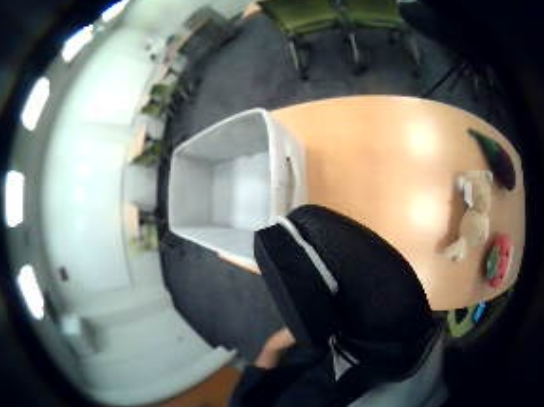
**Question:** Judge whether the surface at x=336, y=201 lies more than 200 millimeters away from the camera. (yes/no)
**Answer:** Yes

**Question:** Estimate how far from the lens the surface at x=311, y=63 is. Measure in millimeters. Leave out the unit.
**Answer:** 1031

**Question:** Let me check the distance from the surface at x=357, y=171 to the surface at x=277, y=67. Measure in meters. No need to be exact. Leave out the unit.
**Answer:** 1.70

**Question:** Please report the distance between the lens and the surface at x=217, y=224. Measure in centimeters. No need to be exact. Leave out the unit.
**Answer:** 46

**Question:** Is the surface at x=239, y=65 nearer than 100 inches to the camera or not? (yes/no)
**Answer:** Yes

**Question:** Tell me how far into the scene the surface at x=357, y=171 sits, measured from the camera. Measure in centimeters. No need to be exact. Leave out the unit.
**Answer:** 29

